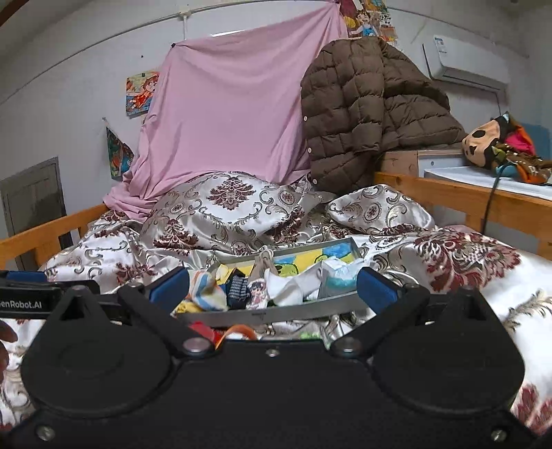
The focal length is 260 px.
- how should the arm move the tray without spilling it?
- Grip it firmly by the rim and keep it level so the loose items stay in.
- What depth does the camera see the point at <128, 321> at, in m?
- 0.07 metres.
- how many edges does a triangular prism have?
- A triangular prism has nine edges.
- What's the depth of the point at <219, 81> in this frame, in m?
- 1.24 metres.
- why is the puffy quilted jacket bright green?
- It isn't green, it's brown.
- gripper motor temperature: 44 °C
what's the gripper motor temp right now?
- 44 °C
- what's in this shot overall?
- A black gripper faces a tray of small fabric items on a bed with patterned bedding, with a pink cloth and a brown quilted jacket behind it.
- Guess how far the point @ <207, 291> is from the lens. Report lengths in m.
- 0.44 metres.
